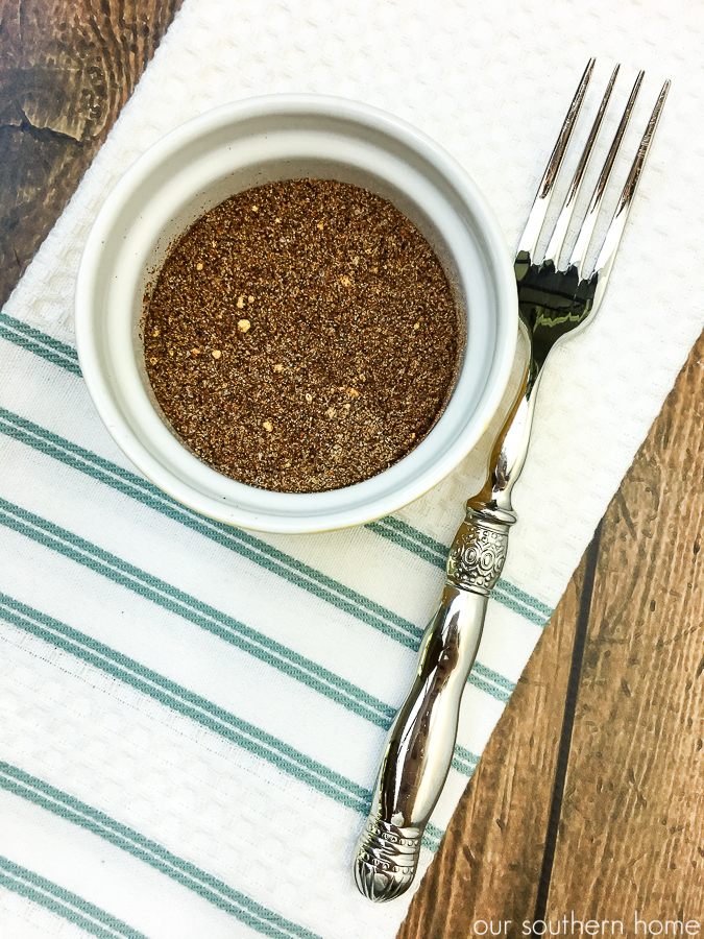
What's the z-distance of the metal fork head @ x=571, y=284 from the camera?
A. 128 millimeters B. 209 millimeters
B

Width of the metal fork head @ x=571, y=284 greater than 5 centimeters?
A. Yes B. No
B

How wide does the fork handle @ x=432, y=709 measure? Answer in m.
0.013 meters

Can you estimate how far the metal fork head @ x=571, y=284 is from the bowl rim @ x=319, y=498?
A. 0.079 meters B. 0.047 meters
A

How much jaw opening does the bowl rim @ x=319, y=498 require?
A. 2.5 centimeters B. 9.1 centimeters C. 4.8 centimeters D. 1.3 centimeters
B

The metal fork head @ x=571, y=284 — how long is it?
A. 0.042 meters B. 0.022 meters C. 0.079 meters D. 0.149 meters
C

